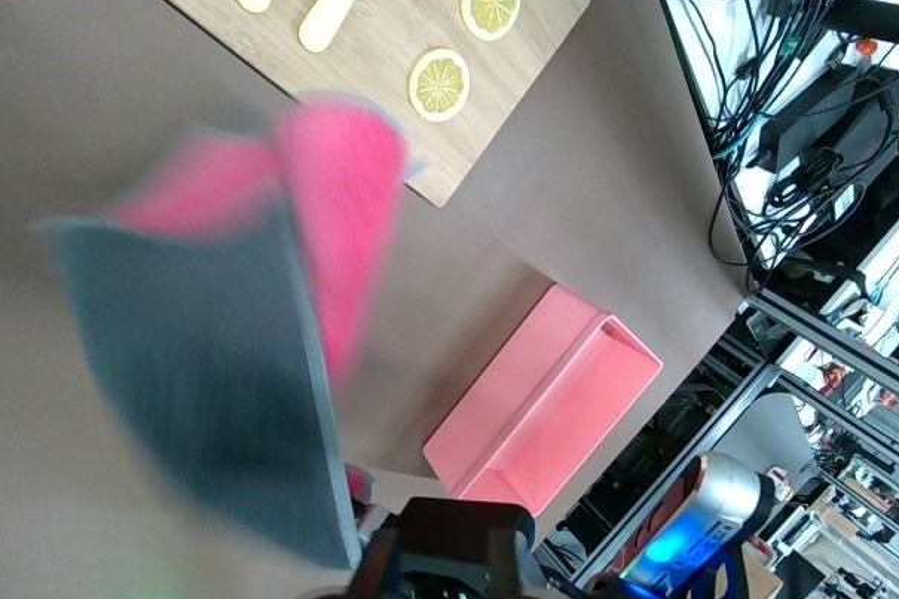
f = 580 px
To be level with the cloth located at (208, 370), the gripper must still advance 8.3 cm.
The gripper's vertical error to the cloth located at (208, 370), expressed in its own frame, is 4.5 cm up.
